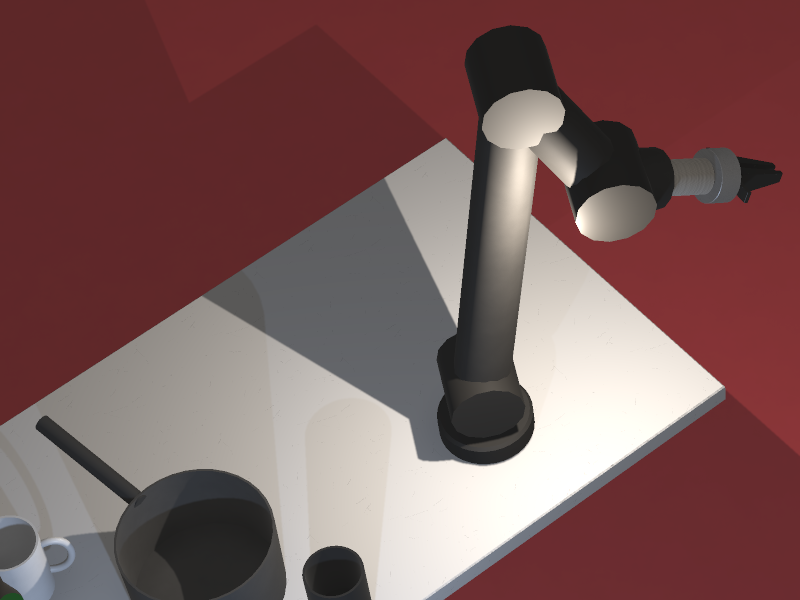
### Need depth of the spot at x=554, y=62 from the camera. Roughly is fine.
502 cm

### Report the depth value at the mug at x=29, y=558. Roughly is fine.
341 cm

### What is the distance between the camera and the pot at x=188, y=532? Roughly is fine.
353 cm

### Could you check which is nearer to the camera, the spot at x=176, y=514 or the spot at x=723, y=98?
the spot at x=176, y=514

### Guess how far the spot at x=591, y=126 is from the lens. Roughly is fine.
313 cm

